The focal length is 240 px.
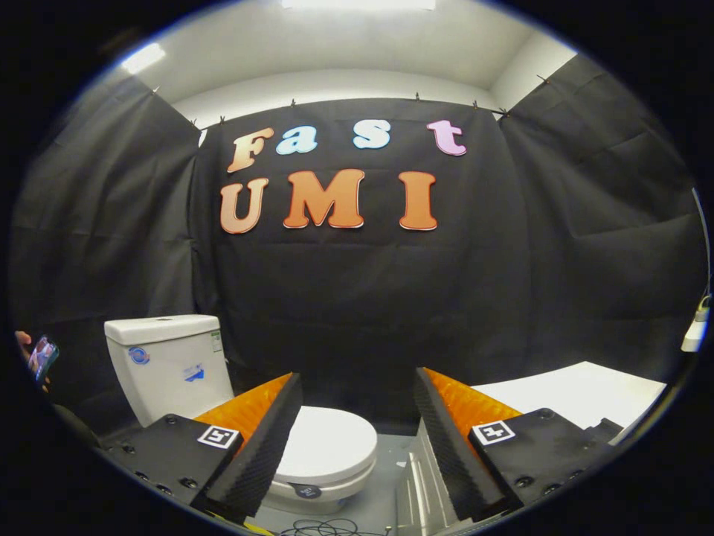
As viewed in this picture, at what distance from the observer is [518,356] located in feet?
3.416

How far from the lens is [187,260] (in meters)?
1.369

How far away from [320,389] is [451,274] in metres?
1.027

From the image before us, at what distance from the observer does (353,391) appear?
3.839 ft

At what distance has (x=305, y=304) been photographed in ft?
4.071

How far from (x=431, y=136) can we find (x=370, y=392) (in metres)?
1.769

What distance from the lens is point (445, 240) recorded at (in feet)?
3.846

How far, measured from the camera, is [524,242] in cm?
109.7

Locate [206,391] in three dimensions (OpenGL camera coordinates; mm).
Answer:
(-495, -461, -560)

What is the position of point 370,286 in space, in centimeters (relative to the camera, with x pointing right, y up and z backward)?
(6.5, -10.9, -120.0)

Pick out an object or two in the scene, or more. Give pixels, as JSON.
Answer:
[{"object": "phone", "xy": [42, 357]}]

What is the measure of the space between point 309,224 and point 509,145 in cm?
144.7

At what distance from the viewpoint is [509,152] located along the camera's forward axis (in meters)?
1.138

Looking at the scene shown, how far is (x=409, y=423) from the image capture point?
3.600 feet

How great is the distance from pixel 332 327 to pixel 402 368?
1.492 feet
